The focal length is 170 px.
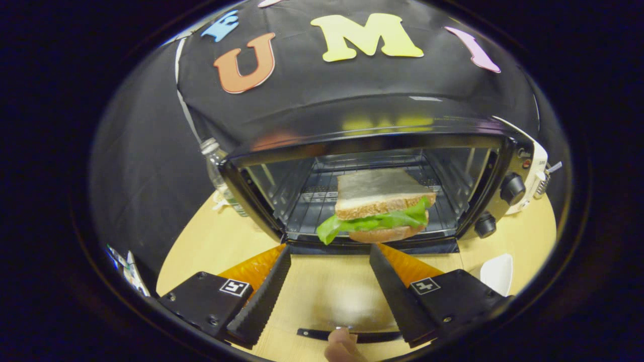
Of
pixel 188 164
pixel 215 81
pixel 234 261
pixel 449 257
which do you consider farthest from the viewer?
pixel 188 164

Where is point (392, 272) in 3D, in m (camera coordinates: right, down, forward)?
(0.047, 0.068, 0.089)

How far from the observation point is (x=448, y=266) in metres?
0.145

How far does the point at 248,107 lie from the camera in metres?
0.508

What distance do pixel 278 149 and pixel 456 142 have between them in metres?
0.144

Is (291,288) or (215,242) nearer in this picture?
(291,288)

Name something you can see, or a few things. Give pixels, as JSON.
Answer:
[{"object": "electric oven", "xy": [372, 125]}]

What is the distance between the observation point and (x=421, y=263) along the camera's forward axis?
0.091 metres

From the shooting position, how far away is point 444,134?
88 millimetres

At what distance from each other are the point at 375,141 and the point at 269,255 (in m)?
0.132

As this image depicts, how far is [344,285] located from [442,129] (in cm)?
23.6

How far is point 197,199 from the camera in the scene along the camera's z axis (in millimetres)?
697

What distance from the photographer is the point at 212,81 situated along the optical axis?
15.96 inches

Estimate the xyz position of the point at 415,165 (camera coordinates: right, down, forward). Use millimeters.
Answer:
(195, -46, 302)

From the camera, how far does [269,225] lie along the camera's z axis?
21.1 centimetres

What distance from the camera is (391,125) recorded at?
117mm

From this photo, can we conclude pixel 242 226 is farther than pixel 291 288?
Yes

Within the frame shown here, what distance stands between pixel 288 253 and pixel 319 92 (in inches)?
20.30
